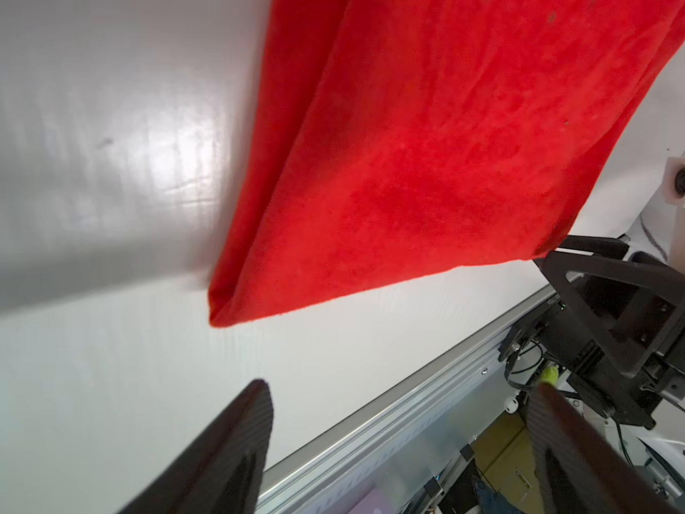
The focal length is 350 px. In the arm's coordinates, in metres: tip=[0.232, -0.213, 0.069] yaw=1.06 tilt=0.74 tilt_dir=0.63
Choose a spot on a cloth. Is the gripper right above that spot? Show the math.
Cloth: at (475, 33)
Going straight down, the gripper lands at: (296, 273)
Gap right in the image ≈ 0.074 m
Gap up in the image ≈ 0.063 m
Image right, in the arm's axes = (cos(yaw), sin(yaw)) = (cos(1.06), sin(1.06)) = (0.489, 0.872)
Image up, in the arm's axes = (-sin(yaw), cos(yaw)) = (-0.872, 0.489)
Move = gap right × image right + gap up × image up = 0.074 × (0.489, 0.872) + 0.063 × (-0.872, 0.489) = (-0.019, 0.095) m
Goal = tip + move = (0.232, -0.213) + (-0.019, 0.095) = (0.213, -0.118) m
Length of the move = √((-0.019)² + 0.095²) = 0.097 m
Lined up (within 0.02 m)? 0.097 ≥ 0.02, so no
